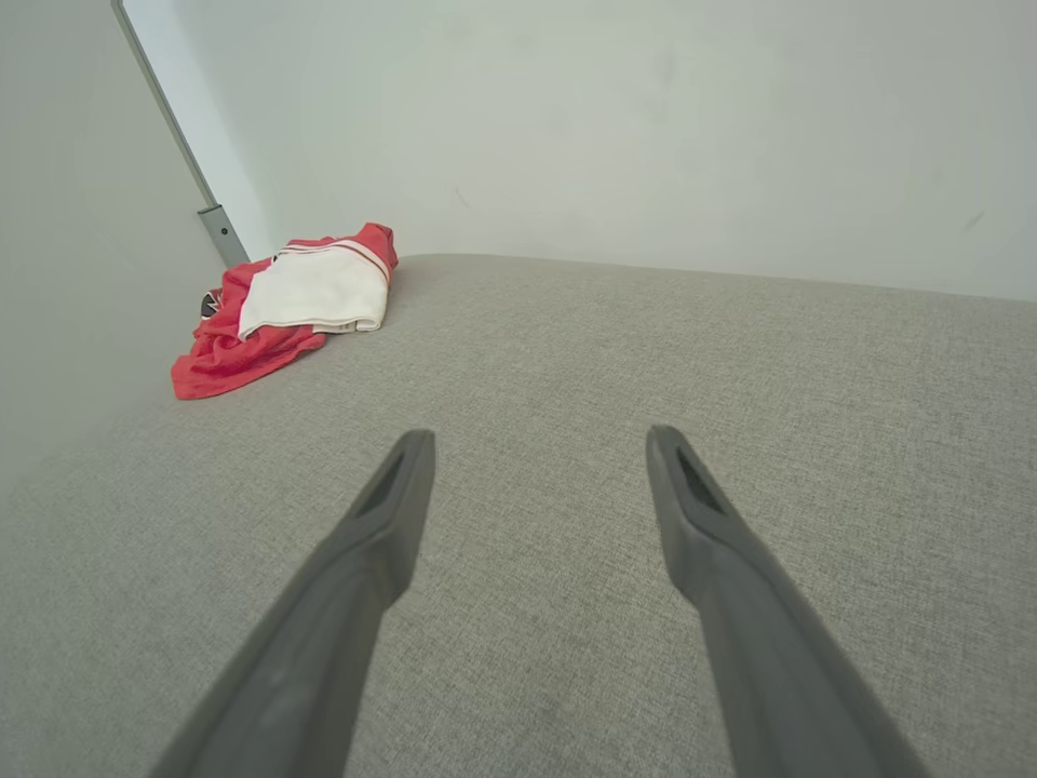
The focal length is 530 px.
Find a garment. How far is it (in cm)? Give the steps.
Position in the image: (321, 290)
Endpoints: (250, 283), (393, 276)
Size in pixels = √((393 - 250)² + (283 - 276)²) = 143 px
Real size ≈ 11.9 cm
Depth = focal length · real size / size in pixels = 530 · 11.9 / 143 = 44.1 cm
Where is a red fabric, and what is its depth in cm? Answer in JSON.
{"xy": [225, 363], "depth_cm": 39.3}
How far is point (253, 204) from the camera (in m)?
1.035
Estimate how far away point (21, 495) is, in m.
0.356
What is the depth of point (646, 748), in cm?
15.3
